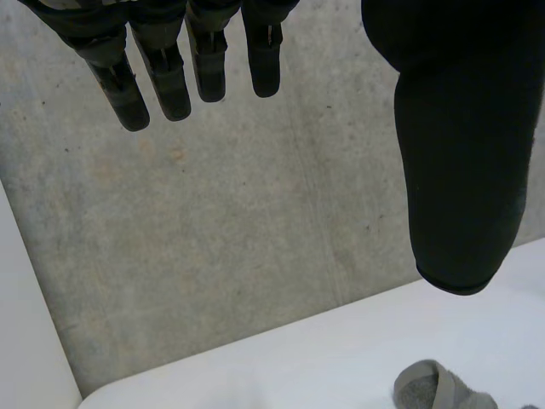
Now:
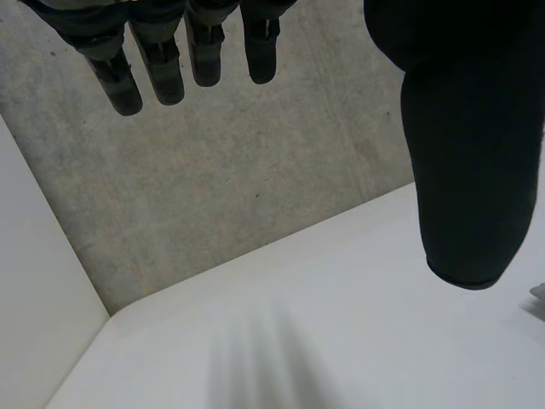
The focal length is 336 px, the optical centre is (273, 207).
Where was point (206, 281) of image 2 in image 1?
[180, 374]
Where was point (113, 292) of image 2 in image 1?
[89, 373]
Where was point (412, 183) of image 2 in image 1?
[384, 292]
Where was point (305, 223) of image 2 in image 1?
[280, 321]
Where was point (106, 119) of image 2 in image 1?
[107, 212]
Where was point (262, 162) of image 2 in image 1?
[247, 262]
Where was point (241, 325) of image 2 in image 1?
out of view
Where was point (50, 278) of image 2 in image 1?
[30, 368]
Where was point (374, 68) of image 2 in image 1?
[358, 187]
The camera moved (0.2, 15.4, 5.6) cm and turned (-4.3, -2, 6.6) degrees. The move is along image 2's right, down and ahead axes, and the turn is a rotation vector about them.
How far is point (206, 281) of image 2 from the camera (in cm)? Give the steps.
Same point in image 1: (180, 374)
Lens distortion: small
With the camera's turn undone = (180, 374) rotated by (4.3, 2, -6.6) degrees = (213, 351)
Parallax in y = 351 - 281 = 70 px
Pixels from centre = 351 - 207 = 144 px
Depth = (focal length × move down - pixels from centre × move ahead) / parallax = (336 × 15.4 - 144 × 5.6) / 70 = (5174.4 - 806.4) / 70 = 4368 / 70 = 62.4 cm
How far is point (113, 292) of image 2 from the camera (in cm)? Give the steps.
Same point in image 1: (89, 373)
Lens distortion: small
With the camera's turn undone = (89, 373) rotated by (4.3, 2, -6.6) degrees = (128, 358)
Parallax in y = 358 - 292 = 66 px
Pixels from centre = 358 - 207 = 151 px
Depth = (focal length × move down - pixels from centre × move ahead) / parallax = (336 × 15.4 - 151 × 5.6) / 66 = (5174.4 - 845.6) / 66 = 4328.8 / 66 = 65.6 cm
